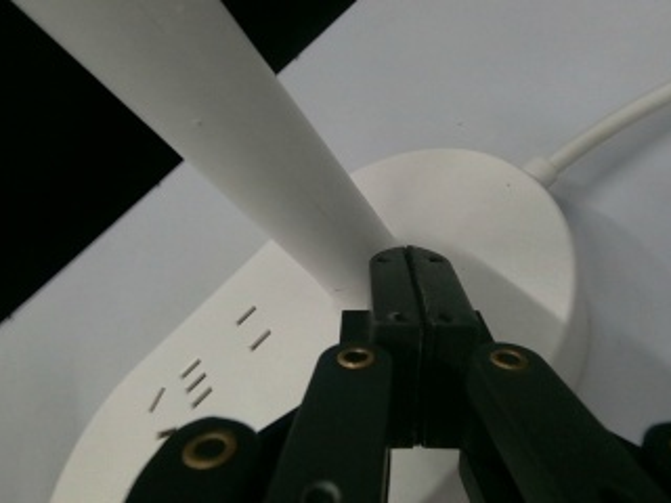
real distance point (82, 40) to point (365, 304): 2.9in
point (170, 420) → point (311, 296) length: 2.2in
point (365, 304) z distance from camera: 4.3in
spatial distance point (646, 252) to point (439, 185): 2.4in
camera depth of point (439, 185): 5.4in
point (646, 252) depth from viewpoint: 4.9in
